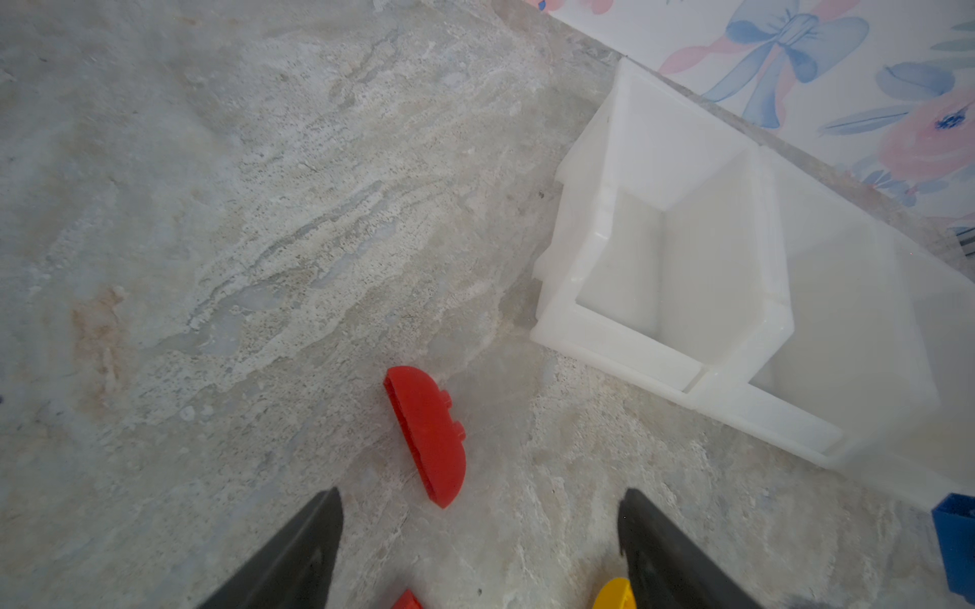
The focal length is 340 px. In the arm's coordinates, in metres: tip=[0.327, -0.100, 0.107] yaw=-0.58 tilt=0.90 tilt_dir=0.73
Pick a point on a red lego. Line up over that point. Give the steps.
Red lego: at (427, 438)
Spot straight below the gripper: (430, 493)
Gap right in the image ≈ -0.003 m
Gap up in the image ≈ 0.022 m
Image right, in the arm's axes = (cos(yaw), sin(yaw)) = (cos(-0.58), sin(-0.58)) = (0.836, -0.548)
Image up, in the arm's axes = (-sin(yaw), cos(yaw)) = (0.548, 0.836)
Move = gap right · image right + gap up · image up = -0.003 · (0.836, -0.548) + 0.022 · (0.548, 0.836) = (0.010, 0.020) m
New position = tip + move = (0.327, -0.100) + (0.010, 0.020) = (0.337, -0.080) m
Distance to move = √(0.010² + 0.020²) = 0.022 m
Lined up to begin with (within 0.02 m)? 0.022 ≥ 0.02, so no
